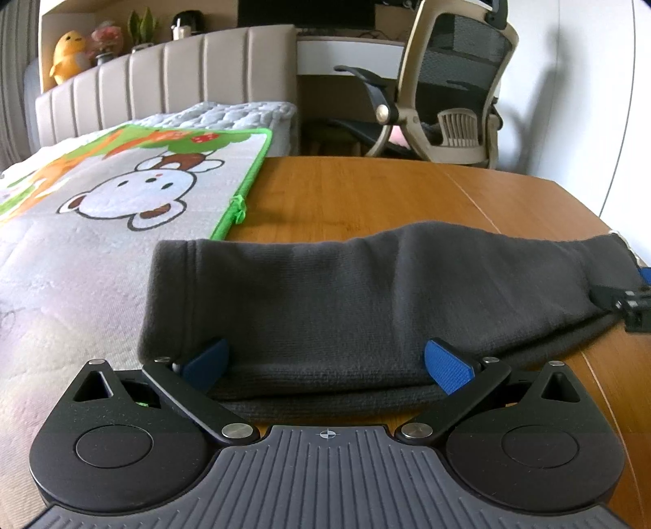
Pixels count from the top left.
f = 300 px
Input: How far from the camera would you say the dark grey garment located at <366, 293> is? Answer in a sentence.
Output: The range from the camera to the dark grey garment located at <366, 293> is 17.2 centimetres.
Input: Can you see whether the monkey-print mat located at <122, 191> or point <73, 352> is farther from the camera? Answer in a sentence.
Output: Of the monkey-print mat located at <122, 191> and point <73, 352>, the camera is farther from the monkey-print mat located at <122, 191>.
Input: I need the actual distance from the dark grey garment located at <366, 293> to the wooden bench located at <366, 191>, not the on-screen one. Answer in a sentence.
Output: A straight line from the dark grey garment located at <366, 293> to the wooden bench located at <366, 191> would be 19.5 centimetres long.
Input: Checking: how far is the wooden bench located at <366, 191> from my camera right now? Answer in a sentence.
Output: The wooden bench located at <366, 191> appears at a camera distance of 33.7 centimetres.
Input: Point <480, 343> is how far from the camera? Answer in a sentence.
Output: In camera coordinates, point <480, 343> has a depth of 14.5 centimetres.
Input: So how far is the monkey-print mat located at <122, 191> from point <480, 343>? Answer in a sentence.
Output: Between the monkey-print mat located at <122, 191> and point <480, 343>, the distance is 41.8 centimetres.
